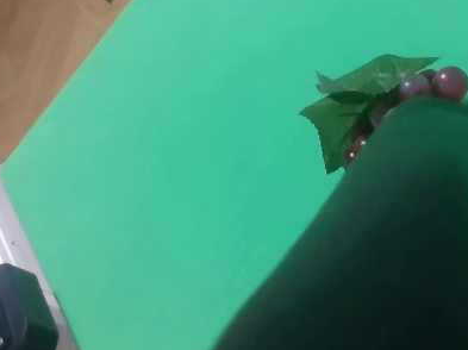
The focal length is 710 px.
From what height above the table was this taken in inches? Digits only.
12
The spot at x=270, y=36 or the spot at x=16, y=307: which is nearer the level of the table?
spot at x=270, y=36
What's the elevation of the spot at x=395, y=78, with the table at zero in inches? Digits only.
2
